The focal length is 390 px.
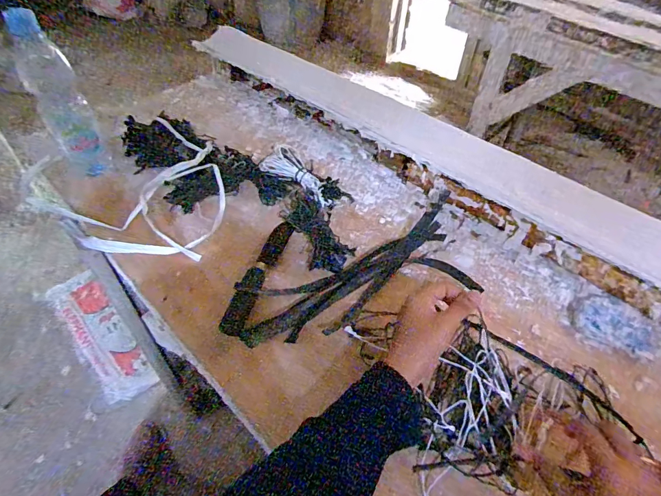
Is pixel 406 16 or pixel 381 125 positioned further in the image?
pixel 406 16

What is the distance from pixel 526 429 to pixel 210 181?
52.2 centimetres

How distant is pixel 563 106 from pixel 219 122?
1.995 m

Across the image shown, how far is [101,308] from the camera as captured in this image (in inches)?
50.59

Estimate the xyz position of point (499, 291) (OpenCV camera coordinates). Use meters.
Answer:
(0.233, 0.060, 0.538)

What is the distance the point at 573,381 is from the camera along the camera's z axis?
1.477ft

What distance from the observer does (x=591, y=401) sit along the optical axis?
43.5 centimetres

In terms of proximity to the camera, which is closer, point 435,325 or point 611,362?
point 435,325

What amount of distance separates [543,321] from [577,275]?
101 mm

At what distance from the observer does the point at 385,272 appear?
1.785 ft

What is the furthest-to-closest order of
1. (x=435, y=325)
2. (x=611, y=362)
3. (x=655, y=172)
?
(x=655, y=172), (x=611, y=362), (x=435, y=325)

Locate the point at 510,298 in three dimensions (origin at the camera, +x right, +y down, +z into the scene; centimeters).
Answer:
(24.6, 6.9, 53.3)

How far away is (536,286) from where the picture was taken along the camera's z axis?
547 mm

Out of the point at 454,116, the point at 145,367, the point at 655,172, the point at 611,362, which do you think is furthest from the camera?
the point at 454,116

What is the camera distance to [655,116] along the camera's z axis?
6.036 feet

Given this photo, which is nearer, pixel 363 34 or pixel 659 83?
pixel 659 83

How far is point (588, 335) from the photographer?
1.606ft

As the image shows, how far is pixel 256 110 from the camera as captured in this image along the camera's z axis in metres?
0.798

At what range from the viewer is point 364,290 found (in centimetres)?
52.3

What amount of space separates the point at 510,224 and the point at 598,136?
1912mm

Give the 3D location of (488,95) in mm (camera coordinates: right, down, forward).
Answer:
(573, -553, 1421)

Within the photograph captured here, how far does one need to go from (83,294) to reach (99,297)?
0.050m

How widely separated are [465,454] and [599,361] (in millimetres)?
222
